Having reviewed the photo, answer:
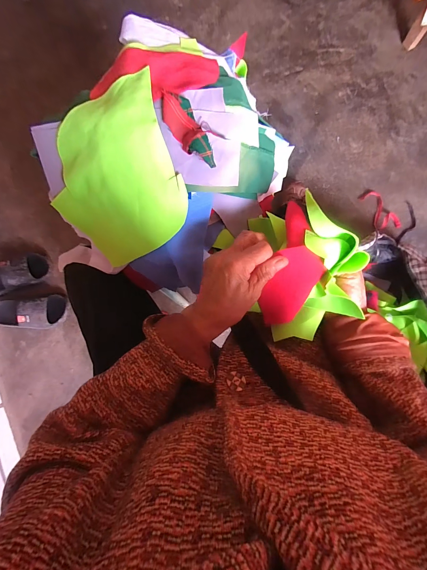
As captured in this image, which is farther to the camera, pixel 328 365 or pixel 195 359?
pixel 328 365

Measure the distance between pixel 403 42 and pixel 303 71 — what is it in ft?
1.055

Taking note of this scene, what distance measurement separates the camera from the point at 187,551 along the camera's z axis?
149 millimetres

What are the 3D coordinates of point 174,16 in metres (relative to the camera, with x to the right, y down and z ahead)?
(-0.142, -0.970, 0.962)

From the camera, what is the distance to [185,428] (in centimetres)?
23.8

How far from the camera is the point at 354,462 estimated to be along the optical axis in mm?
214

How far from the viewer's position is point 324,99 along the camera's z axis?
2.858 ft

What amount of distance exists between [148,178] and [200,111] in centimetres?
9.7

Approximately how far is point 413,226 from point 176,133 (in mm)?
807

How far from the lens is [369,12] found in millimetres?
876

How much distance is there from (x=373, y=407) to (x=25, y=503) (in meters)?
0.362

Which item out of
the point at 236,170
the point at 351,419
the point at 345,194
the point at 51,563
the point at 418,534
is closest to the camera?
the point at 51,563

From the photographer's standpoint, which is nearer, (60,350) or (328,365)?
(328,365)

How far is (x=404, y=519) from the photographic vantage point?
0.621ft

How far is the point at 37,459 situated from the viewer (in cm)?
24.5

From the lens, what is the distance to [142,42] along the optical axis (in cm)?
33.4

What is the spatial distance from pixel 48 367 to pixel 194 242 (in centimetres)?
82.1

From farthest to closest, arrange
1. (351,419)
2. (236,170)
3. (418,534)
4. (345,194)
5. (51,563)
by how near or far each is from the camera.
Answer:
(345,194) > (236,170) > (351,419) > (418,534) > (51,563)

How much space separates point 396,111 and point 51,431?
3.823 ft

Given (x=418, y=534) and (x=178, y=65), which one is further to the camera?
(x=178, y=65)

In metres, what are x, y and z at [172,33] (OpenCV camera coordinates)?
(-0.055, -0.336, 0.356)

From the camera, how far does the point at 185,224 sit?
0.340 metres

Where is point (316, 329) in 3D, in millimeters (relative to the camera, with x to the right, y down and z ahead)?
(140, 60, 364)
